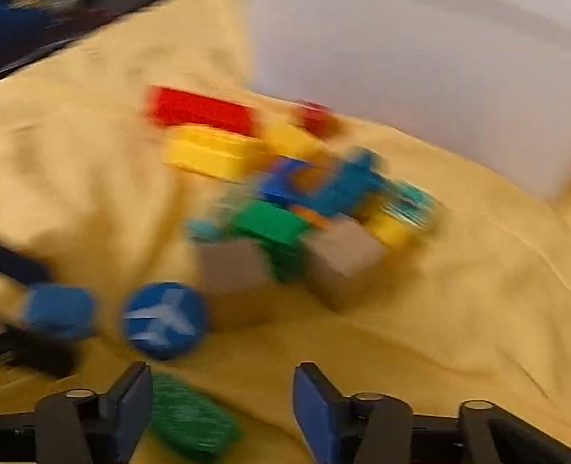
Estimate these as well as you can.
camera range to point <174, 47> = 40 centimeters
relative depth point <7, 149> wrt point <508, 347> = 8 centimeters
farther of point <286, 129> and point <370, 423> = Point <286, 129>
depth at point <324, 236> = 23 centimeters
